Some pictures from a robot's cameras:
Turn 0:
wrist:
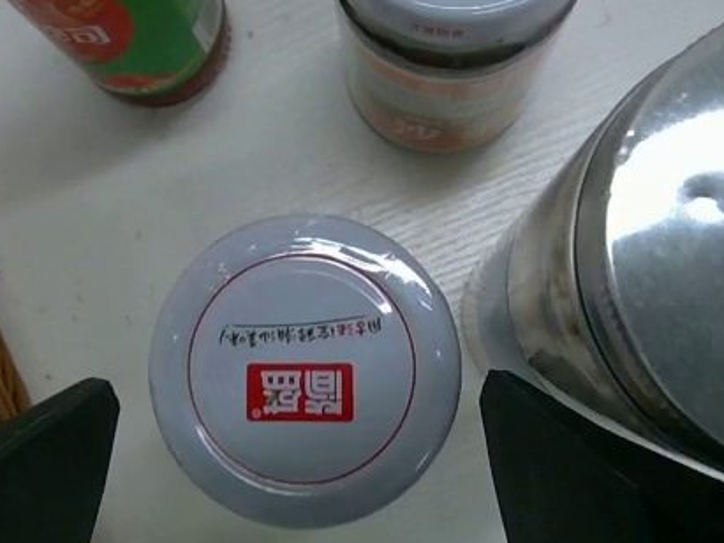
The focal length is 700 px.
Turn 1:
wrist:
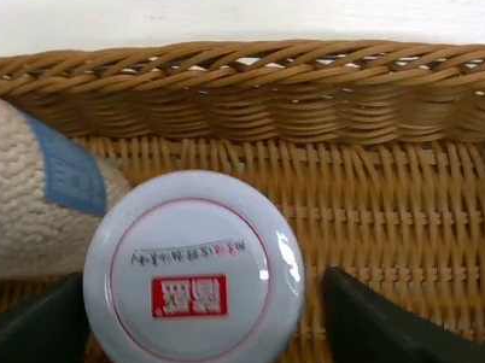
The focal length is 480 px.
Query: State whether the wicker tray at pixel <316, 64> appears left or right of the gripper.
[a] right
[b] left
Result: [a]
